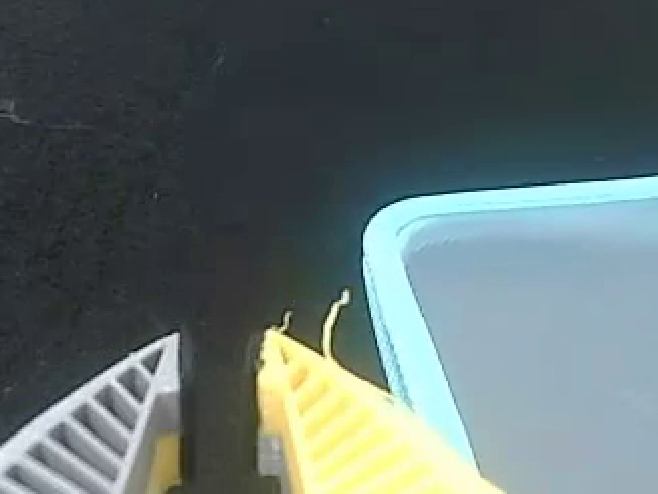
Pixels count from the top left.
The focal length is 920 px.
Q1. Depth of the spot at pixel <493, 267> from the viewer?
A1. Around 29.0 cm.

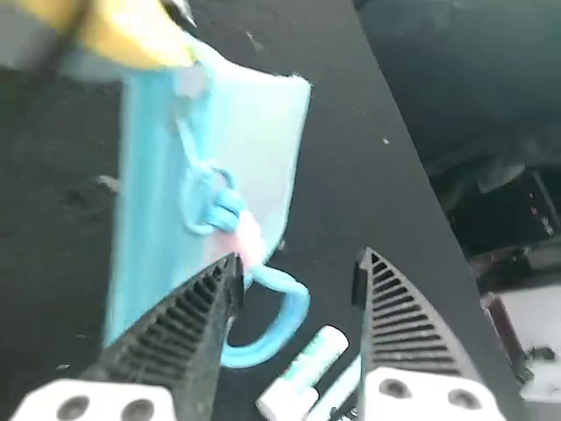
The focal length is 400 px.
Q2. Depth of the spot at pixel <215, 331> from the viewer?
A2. Around 10.2 cm.

